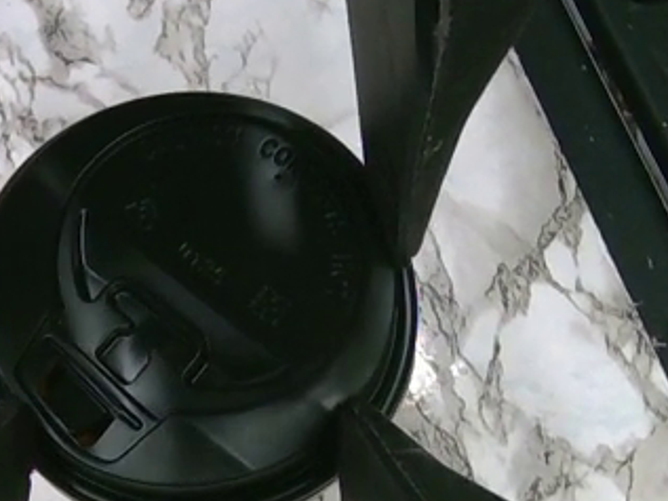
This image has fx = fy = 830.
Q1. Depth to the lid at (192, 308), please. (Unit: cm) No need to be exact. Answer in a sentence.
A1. The depth of the lid at (192, 308) is 15 cm.

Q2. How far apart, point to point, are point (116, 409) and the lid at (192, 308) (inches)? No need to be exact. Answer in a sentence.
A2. The straight-line distance between point (116, 409) and the lid at (192, 308) is 1 in.

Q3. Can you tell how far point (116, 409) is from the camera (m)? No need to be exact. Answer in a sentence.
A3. From the lens, point (116, 409) is about 0.14 m away.

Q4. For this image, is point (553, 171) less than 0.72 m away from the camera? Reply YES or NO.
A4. YES

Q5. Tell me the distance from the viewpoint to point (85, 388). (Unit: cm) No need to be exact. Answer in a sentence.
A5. Point (85, 388) is at a depth of 14 cm.

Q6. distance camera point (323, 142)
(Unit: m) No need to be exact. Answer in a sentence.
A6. In this image, the depth of point (323, 142) is roughly 0.17 m.

